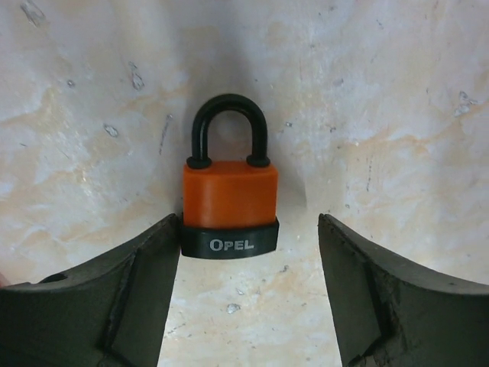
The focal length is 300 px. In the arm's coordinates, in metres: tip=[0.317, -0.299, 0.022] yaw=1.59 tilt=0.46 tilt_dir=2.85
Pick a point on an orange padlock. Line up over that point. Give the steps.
Orange padlock: at (230, 195)
Where the gripper would land: (250, 222)
Error right in the image ~ -0.011 m
Error up in the image ~ 0.022 m
Image right, in the arm's axes = (cos(yaw), sin(yaw)) = (cos(1.59), sin(1.59)) = (-0.019, 1.000)
Image up, in the arm's axes = (-sin(yaw), cos(yaw)) = (-1.000, -0.019)
Move = error right * image right + error up * image up = -0.011 * (-0.019, 1.000) + 0.022 * (-1.000, -0.019) = (-0.022, -0.011) m
Goal = tip + move = (0.317, -0.299) + (-0.022, -0.011) = (0.295, -0.310) m
Distance to move = sqrt((-0.022)**2 + (-0.011)**2) = 0.025 m
Lined up already (within 0.02 m)? 0.025 >= 0.02, so no
